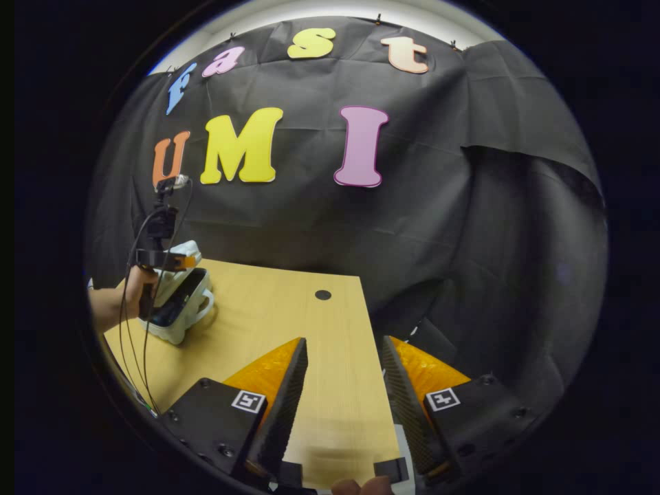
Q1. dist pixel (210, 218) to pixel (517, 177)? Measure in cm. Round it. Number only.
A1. 115

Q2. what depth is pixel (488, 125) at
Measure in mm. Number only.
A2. 497

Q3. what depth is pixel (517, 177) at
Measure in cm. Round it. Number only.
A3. 47

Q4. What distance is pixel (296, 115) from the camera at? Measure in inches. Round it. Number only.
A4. 24

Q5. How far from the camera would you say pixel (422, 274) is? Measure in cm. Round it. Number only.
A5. 83

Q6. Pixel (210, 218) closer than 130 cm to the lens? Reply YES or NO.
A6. YES

